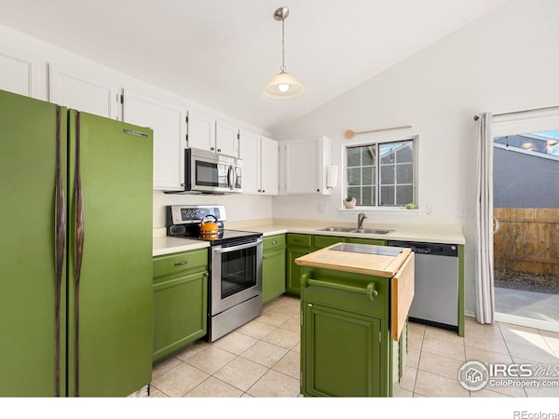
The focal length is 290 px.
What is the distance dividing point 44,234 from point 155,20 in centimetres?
172

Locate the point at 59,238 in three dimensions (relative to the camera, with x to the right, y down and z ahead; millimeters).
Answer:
(-1100, 146, 1405)

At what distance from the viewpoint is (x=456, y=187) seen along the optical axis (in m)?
3.27

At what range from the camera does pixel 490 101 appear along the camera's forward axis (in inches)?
121

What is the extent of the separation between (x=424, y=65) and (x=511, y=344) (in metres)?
3.05

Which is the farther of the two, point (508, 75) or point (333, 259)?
point (508, 75)

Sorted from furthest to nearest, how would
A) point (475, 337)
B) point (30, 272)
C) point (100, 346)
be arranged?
point (475, 337)
point (100, 346)
point (30, 272)

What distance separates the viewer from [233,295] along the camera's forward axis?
2729 millimetres

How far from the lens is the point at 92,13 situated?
1918mm

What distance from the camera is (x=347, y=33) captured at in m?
2.83

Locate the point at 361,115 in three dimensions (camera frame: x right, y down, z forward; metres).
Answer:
(1.10, -1.26, 3.85)

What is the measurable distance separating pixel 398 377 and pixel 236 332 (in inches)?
59.1

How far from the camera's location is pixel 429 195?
3433 mm

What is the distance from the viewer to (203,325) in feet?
8.11

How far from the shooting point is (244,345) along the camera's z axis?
2517 millimetres

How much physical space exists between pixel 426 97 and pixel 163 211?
3284mm

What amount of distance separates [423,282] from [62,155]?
314cm

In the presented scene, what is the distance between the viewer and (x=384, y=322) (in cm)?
151

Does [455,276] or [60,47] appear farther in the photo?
[455,276]

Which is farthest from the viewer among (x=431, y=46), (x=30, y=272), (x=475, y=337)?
(x=431, y=46)

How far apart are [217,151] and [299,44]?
4.46 feet

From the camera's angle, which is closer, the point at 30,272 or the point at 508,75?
the point at 30,272

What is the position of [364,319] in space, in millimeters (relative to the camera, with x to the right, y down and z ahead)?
(464, 603, 1566)
